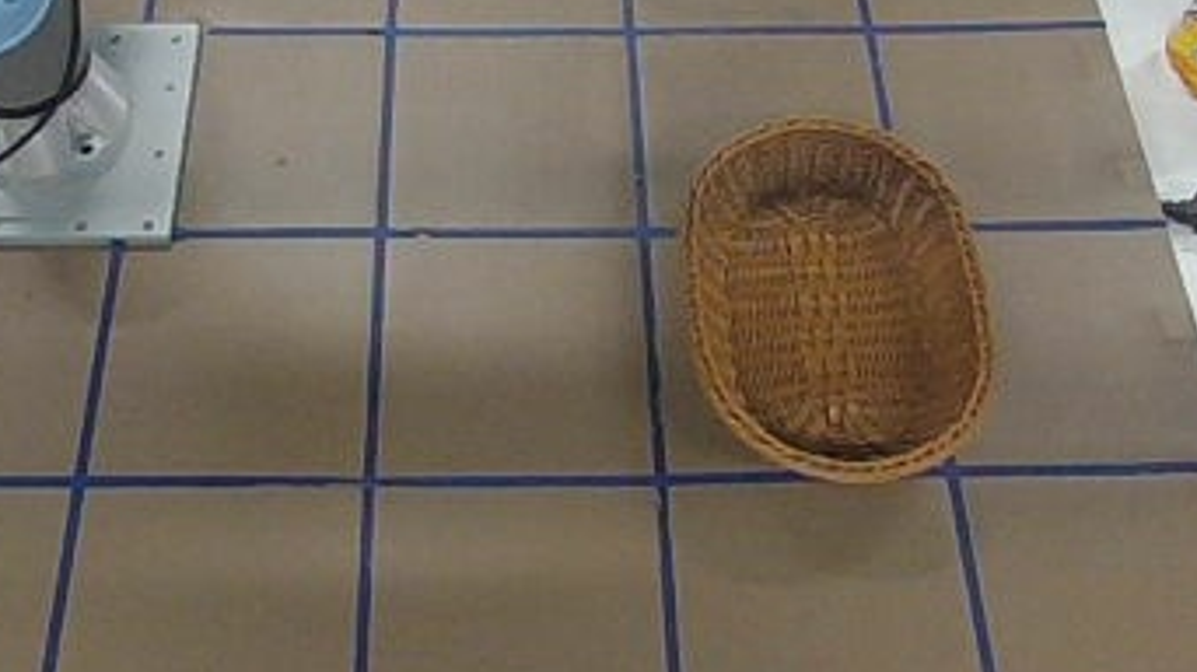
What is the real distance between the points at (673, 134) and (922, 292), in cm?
27.5
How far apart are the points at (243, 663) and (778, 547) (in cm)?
43.2
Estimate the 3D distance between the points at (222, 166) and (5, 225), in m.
0.203
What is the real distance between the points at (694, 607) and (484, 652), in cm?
16.8
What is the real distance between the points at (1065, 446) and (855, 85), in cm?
40.0
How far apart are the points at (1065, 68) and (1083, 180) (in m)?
0.132
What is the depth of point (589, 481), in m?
1.061
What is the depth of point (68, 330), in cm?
113.6
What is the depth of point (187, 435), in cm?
108.5
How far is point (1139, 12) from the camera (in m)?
1.406
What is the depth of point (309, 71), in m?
1.273
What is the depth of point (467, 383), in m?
1.107
